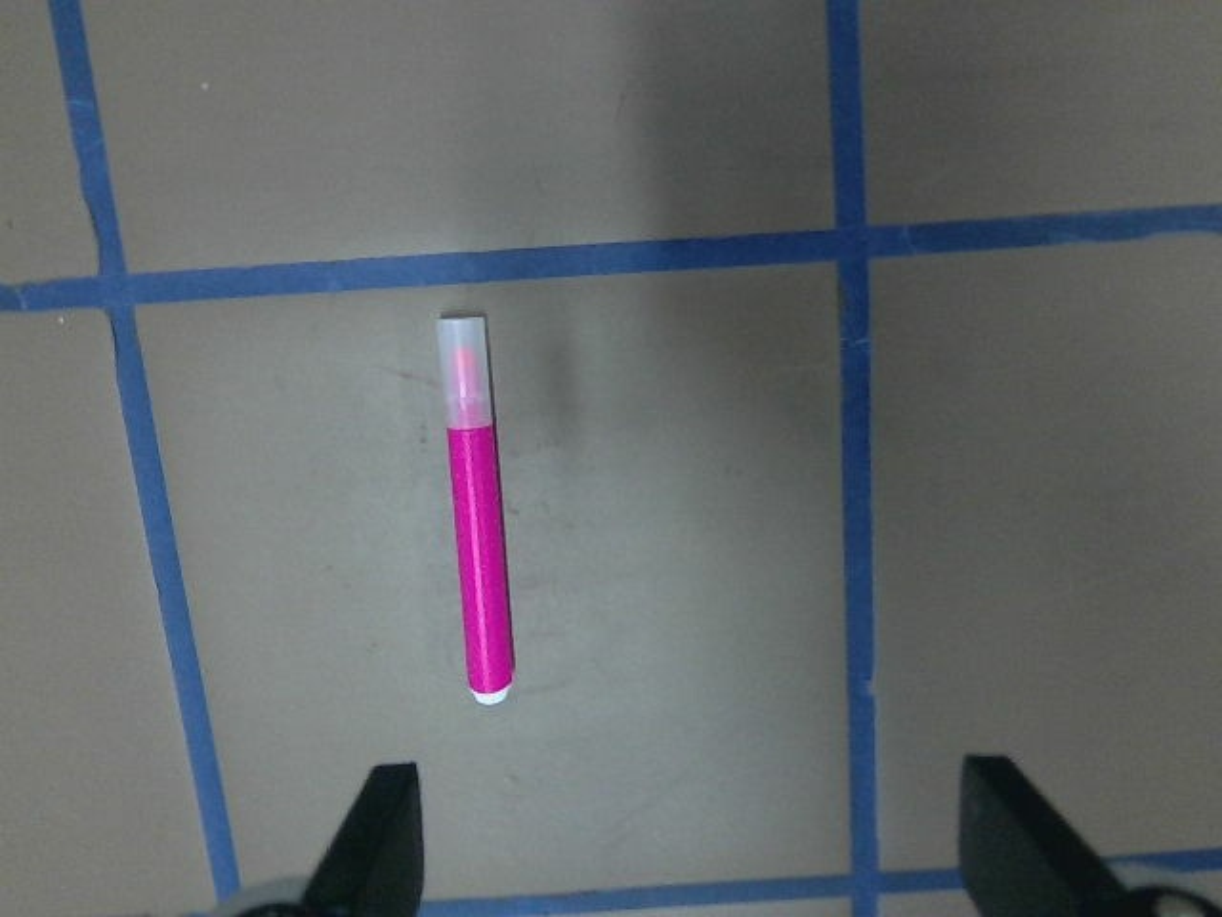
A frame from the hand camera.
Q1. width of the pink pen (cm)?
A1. 1.6

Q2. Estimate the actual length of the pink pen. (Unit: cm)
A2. 13.7

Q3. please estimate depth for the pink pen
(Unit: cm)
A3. 29.7

